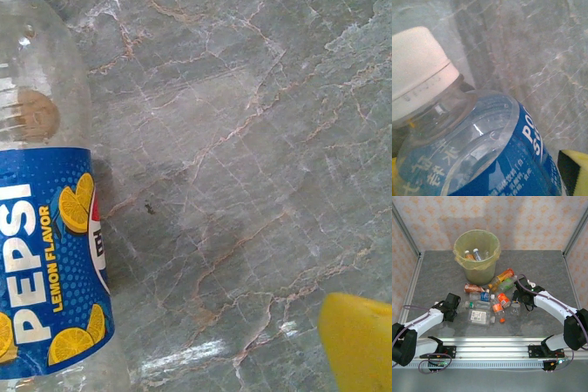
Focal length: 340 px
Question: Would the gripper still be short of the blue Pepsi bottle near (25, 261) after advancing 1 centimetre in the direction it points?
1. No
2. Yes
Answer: 2. Yes

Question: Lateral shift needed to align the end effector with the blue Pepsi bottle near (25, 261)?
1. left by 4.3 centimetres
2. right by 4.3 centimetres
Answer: 1. left by 4.3 centimetres

